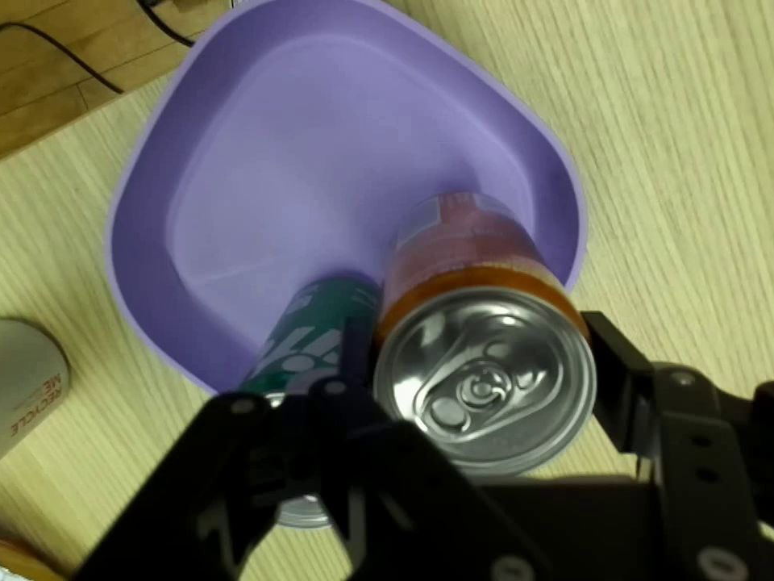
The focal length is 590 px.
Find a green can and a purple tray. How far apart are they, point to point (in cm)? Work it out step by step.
Green can: pixel (336, 295), depth ≈ 25.9 cm
Purple tray: pixel (329, 118), depth ≈ 26.1 cm
Offset across the image ≈ 7.8 cm
Depth offset = 26.1 − 25.9 = 0.2 cm
Total distance = √(offset across the image² + depth offset²) = √(7.8² + 0.2²) = 7.8 cm
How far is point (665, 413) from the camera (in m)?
0.108
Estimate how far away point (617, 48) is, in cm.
24.4
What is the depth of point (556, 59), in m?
0.247
